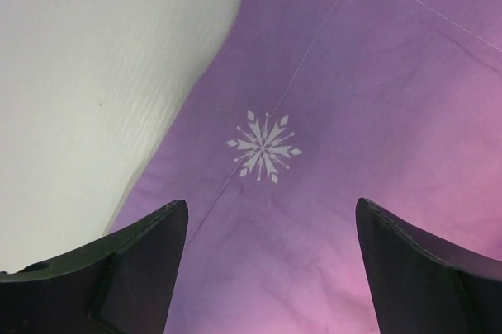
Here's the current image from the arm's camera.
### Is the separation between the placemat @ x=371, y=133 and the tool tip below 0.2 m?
yes

